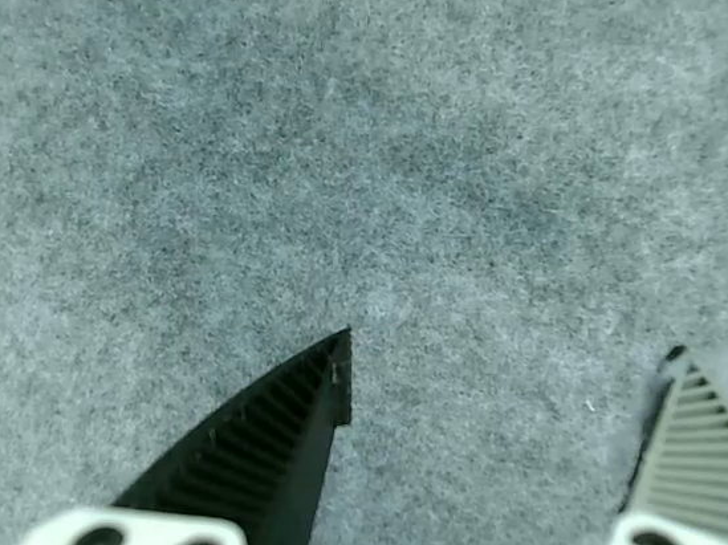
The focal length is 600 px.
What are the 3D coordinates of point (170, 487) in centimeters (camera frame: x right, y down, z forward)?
(-2.7, 3.0, 8.4)

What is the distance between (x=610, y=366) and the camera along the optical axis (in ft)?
0.495

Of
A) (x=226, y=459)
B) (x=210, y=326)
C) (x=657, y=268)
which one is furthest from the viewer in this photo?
(x=210, y=326)

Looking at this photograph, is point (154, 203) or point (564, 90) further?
point (154, 203)

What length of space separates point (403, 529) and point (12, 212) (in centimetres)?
14.9

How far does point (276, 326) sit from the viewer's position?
0.559 feet

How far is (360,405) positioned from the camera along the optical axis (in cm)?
16.6

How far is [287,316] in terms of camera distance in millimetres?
169

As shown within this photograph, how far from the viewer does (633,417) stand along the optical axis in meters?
0.150

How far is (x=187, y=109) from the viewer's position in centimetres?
17.2

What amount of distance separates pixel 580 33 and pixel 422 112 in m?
0.043

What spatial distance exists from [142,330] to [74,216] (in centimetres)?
4.0

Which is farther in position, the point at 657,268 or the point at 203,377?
the point at 203,377

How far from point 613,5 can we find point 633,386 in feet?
0.310

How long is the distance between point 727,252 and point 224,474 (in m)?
0.126

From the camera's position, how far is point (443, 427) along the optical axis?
0.531 feet

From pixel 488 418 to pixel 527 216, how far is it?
54 mm

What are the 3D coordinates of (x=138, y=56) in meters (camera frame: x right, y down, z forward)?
(-0.065, -0.062, 0.174)

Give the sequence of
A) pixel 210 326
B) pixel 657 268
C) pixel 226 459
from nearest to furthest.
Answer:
pixel 226 459 → pixel 657 268 → pixel 210 326

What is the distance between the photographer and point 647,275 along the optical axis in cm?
14.8

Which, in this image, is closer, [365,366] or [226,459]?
[226,459]

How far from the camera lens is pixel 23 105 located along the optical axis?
0.182 m

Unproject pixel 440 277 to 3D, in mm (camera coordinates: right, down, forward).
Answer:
(21, 1, 159)
